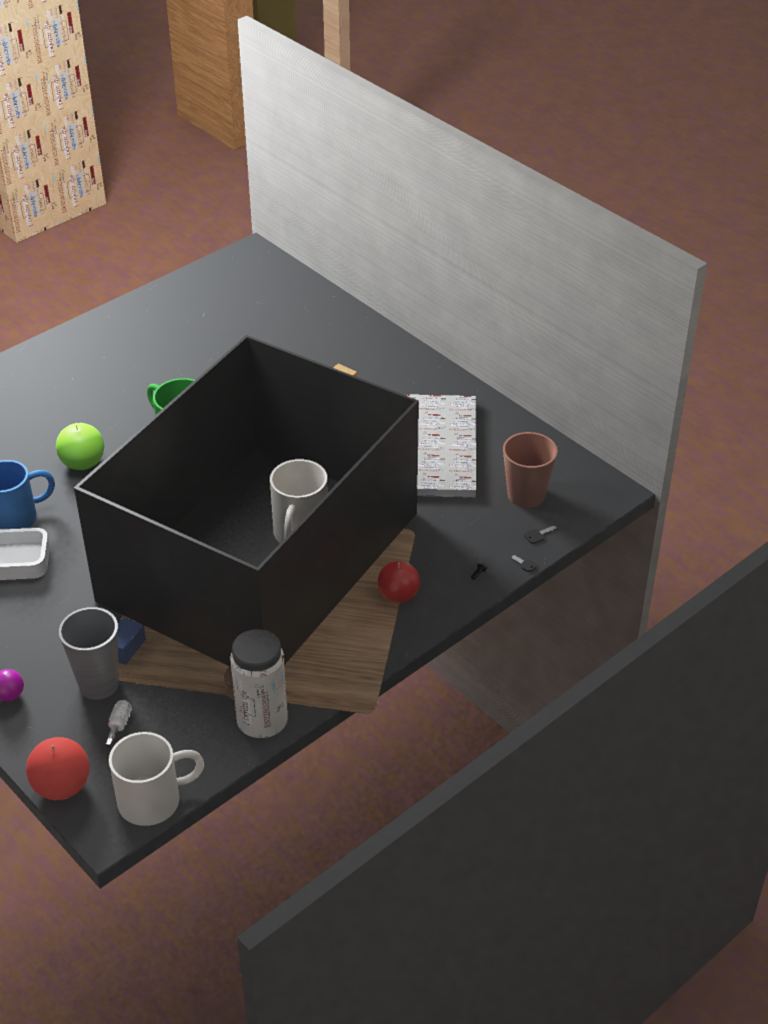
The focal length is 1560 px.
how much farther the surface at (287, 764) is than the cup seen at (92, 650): 1.0 metres
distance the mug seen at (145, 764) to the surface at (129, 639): 0.2 metres
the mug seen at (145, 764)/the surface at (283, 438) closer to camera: The mug seen at (145, 764)
